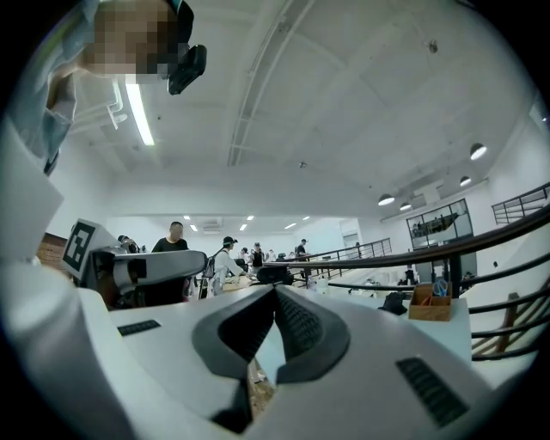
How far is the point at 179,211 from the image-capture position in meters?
2.522

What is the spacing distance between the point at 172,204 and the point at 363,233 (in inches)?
260.76

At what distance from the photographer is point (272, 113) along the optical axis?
2079mm

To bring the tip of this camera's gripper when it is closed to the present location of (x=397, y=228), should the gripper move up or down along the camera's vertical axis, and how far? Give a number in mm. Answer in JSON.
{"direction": "down", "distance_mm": 350}

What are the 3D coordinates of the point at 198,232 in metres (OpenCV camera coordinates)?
(-3.707, 0.595, 5.632)

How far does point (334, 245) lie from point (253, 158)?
4.569 m

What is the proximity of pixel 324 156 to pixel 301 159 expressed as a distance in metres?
0.668

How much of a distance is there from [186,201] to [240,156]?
1.644 meters

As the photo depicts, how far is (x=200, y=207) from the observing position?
8.924ft

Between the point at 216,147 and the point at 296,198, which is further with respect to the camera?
the point at 296,198

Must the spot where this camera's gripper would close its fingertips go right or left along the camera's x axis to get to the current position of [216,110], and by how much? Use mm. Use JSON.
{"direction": "left", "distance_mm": 1066}

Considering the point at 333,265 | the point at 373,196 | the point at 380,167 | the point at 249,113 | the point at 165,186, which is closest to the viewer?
the point at 333,265

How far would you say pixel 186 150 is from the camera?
2.443 metres

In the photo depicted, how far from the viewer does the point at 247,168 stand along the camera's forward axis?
10.626 feet

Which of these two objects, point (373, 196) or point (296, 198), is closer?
point (296, 198)

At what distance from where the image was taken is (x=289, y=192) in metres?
3.589

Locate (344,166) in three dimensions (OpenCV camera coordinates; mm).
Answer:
(2144, -1709, 3677)

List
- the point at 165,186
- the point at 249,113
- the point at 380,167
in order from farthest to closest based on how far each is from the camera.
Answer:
the point at 380,167 > the point at 165,186 > the point at 249,113

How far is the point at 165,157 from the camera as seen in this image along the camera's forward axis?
7.960 ft

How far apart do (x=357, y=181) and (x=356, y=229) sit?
197.3cm

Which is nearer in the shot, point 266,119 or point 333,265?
point 333,265

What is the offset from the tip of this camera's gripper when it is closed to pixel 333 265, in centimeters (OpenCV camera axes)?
(56.9, 40.0, 106.9)

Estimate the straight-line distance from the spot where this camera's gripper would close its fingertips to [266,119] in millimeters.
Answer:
2913

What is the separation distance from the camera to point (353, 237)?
512.3cm

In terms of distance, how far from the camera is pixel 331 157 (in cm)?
335.6

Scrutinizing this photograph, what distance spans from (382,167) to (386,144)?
1099mm

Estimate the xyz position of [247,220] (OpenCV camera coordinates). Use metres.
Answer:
(-1.237, 0.019, 5.493)
